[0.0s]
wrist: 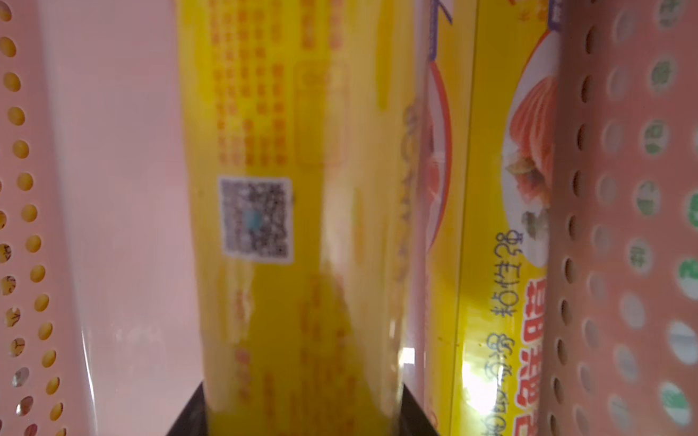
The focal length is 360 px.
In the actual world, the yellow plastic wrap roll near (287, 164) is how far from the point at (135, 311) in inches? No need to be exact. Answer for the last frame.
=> 7
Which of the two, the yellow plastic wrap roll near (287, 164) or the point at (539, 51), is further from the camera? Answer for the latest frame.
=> point at (539, 51)
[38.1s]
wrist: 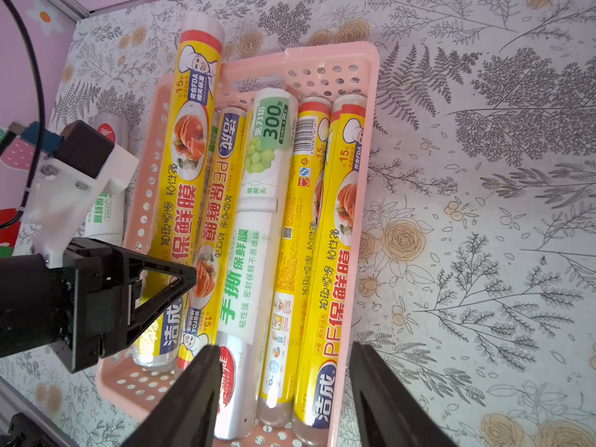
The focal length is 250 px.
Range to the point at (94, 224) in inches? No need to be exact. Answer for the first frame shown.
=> 7
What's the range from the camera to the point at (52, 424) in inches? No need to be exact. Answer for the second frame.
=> 15
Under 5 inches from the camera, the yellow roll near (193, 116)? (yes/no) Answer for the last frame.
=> No.
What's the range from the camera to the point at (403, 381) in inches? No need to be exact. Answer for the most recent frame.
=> 10
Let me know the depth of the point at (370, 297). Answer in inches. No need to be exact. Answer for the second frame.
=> 10
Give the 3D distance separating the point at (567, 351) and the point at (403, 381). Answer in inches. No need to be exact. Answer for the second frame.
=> 5
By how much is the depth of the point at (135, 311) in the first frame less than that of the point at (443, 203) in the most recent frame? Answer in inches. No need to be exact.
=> 3
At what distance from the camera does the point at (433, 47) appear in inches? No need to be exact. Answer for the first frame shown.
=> 5
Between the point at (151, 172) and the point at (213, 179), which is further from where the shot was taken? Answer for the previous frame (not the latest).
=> point at (151, 172)
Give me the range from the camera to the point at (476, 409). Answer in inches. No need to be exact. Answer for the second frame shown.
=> 9
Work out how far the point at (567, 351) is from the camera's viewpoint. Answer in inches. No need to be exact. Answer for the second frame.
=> 8
